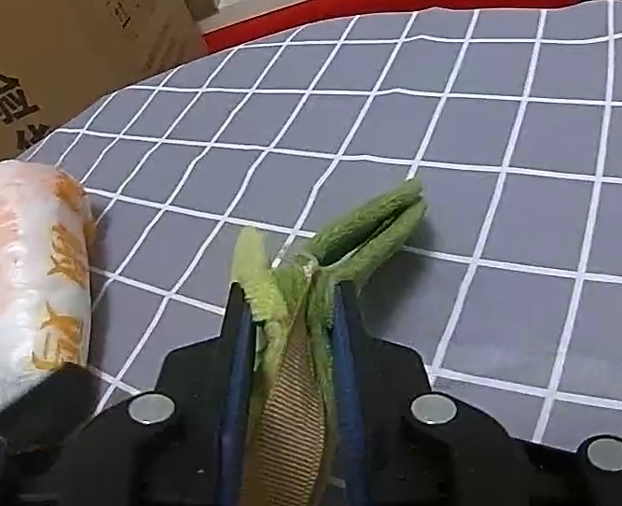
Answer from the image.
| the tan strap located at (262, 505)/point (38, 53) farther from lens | Point (38, 53) |
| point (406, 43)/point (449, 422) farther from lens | Point (406, 43) |
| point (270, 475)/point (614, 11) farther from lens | Point (614, 11) |
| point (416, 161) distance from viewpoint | 20.5 cm |
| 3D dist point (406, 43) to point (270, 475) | 20.8 cm |
